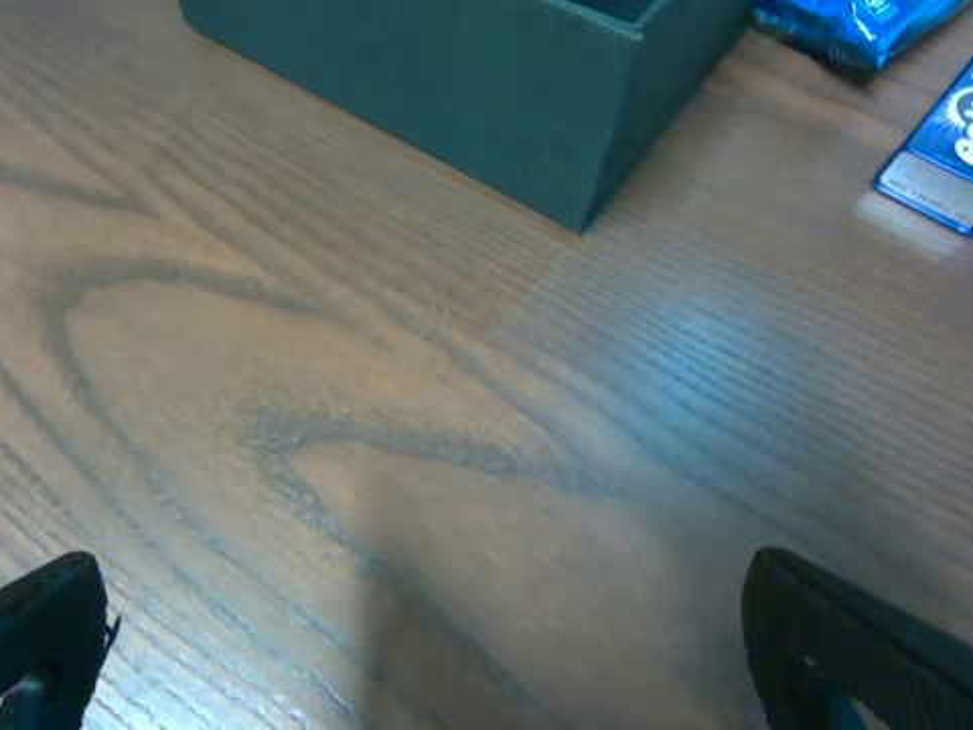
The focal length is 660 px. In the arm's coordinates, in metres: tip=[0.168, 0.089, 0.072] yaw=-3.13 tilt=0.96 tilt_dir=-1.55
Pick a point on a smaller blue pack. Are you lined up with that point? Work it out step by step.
Smaller blue pack: at (961, 165)
Going straight down, the gripper lands at: (417, 667)
Offset right in the image: about 0.186 m
Offset up in the image: about 0.155 m
Image right, in the arm's axes = (cos(yaw), sin(yaw)) = (cos(-3.13), sin(-3.13)) = (-1.000, -0.012)
Image up, in the arm's axes = (-sin(yaw), cos(yaw)) = (0.012, -1.000)
Move = offset right * image right + offset up * image up = 0.186 * (-1.000, -0.012) + 0.155 * (0.012, -1.000) = (-0.184, -0.157) m
New position = tip + move = (0.168, 0.089) + (-0.184, -0.157) = (-0.016, -0.068) m
Length of the move = sqrt((-0.184)^2 + (-0.157)^2) = 0.242 m
Lined up (within 0.02 m)? 0.242 >= 0.02, so no
